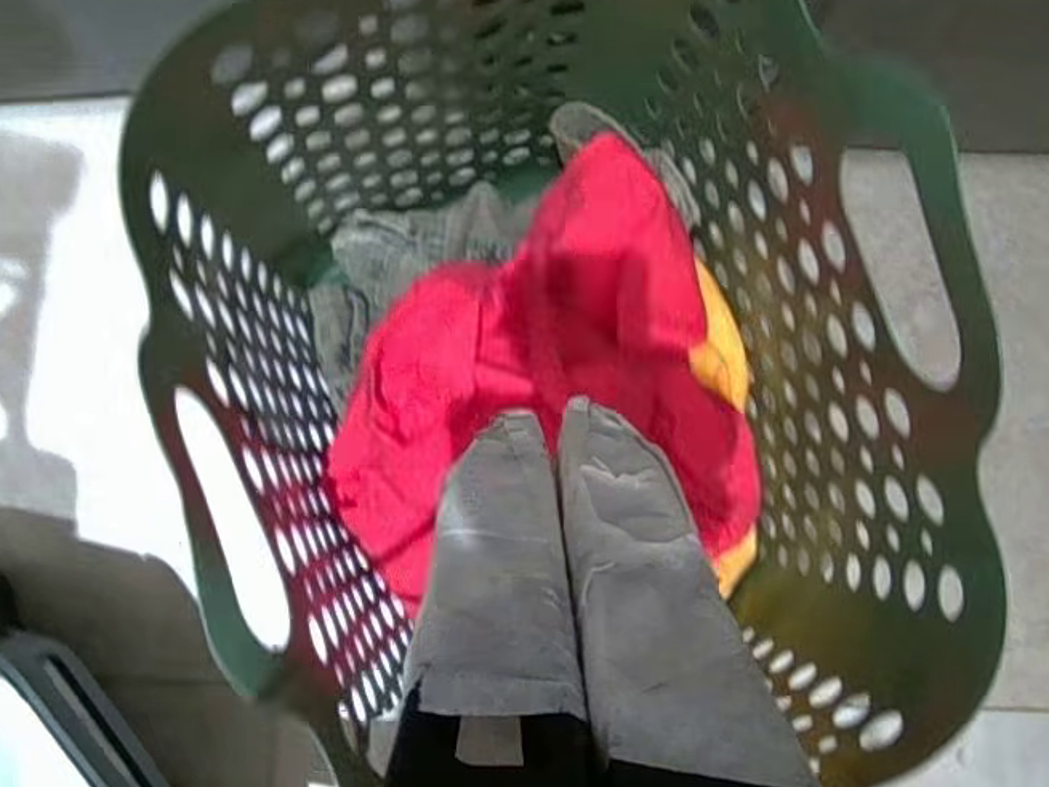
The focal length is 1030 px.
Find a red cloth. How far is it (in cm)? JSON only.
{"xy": [537, 330], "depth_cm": 50.5}
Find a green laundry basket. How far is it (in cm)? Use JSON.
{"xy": [359, 95], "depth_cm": 51.6}
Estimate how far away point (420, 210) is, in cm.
68.0
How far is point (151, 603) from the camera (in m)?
0.719
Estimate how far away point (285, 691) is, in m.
0.381
